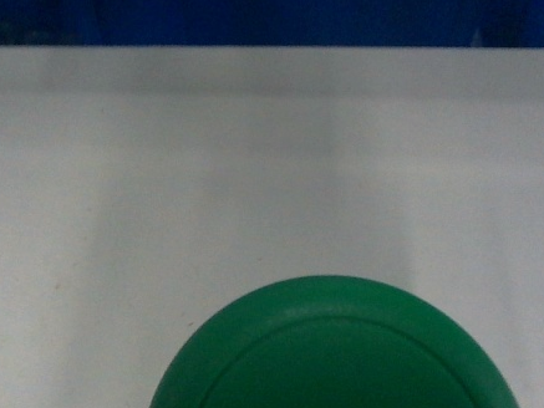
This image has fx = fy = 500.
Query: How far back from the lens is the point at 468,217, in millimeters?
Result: 229
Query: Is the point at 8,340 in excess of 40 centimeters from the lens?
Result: No
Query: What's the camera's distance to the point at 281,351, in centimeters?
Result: 6.3
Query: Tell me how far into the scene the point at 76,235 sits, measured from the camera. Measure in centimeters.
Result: 22.7
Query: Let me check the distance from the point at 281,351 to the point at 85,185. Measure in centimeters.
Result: 20.3
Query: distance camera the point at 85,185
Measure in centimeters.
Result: 24.2
